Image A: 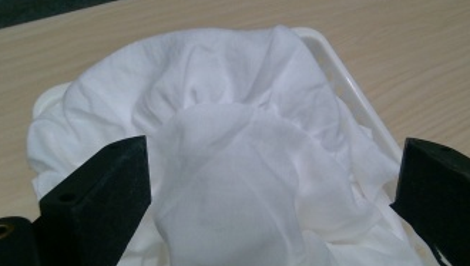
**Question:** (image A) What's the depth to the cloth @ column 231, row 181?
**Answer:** 6.0 in

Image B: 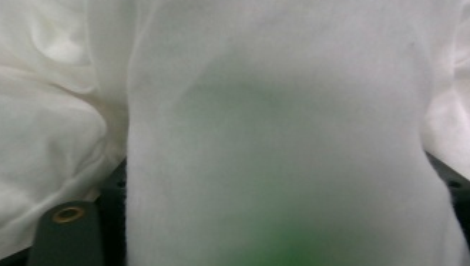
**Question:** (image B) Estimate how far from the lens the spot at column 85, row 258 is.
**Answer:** 2.4 in

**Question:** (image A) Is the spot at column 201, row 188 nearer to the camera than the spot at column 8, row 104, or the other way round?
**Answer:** The spot at column 201, row 188

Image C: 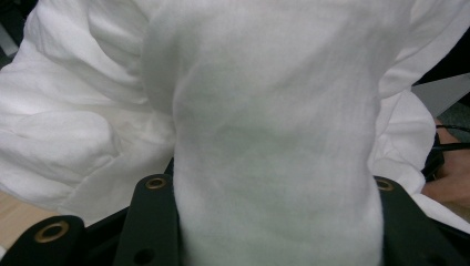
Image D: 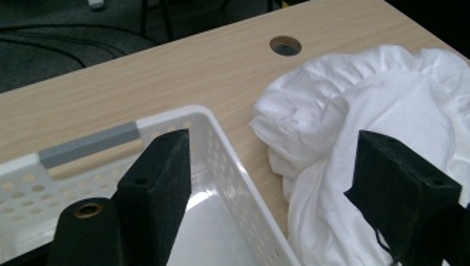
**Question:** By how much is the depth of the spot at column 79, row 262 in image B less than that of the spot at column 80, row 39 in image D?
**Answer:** 56.0 in

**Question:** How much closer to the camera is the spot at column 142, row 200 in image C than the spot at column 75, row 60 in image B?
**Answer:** 1.5 in

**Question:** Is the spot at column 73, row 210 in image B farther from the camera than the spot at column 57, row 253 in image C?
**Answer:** Yes

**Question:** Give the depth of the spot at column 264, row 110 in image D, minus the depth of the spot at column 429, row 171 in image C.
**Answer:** 2.9 in

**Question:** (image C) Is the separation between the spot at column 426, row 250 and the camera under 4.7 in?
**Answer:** Yes

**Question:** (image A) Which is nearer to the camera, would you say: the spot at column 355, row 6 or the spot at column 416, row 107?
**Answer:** The spot at column 416, row 107

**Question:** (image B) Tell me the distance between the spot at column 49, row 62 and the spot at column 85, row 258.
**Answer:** 2.9 in

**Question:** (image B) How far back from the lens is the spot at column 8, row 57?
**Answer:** 4.3 in

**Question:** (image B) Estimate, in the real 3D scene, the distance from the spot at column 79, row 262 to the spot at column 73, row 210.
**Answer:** 0.8 in

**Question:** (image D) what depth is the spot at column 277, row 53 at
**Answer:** 18.5 in

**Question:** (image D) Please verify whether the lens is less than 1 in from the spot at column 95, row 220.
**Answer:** No

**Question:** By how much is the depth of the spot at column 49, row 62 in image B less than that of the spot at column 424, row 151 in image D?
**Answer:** 4.5 in

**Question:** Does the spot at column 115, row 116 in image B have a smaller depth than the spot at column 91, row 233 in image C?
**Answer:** No

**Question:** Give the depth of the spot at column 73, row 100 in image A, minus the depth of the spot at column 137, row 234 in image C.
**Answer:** 5.0 in

